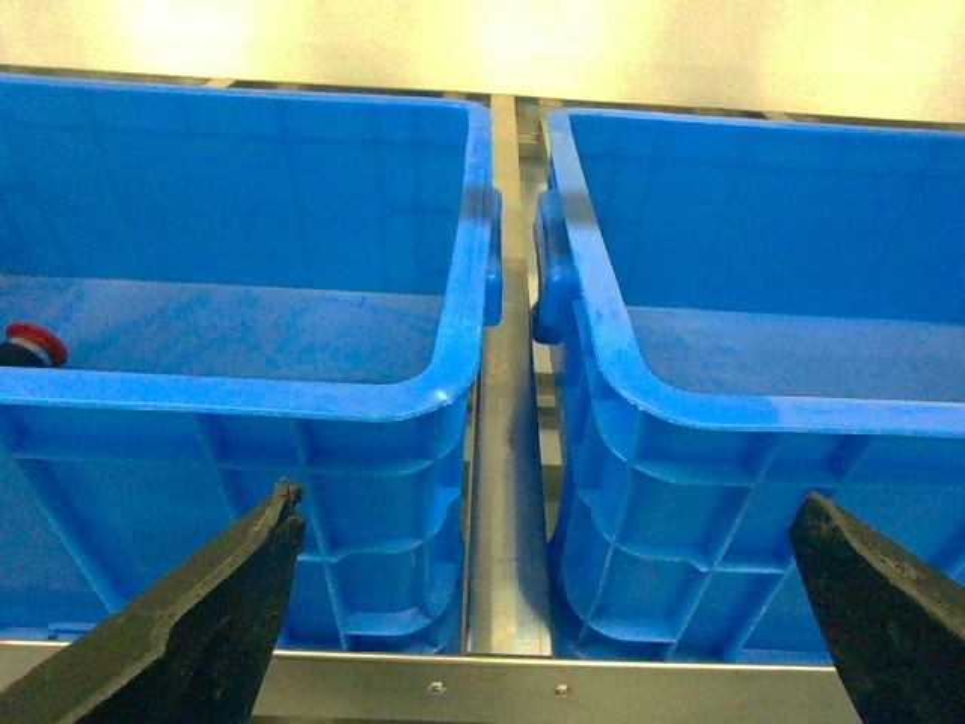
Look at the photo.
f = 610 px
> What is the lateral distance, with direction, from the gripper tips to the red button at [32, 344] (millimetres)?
left: 313 mm
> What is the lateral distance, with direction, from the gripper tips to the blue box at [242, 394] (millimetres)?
left: 81 mm
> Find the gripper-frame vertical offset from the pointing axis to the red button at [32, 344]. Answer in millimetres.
down: 109 mm
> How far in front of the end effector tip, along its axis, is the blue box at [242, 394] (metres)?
0.067 m
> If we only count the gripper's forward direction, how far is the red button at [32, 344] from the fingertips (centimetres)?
26.8 cm
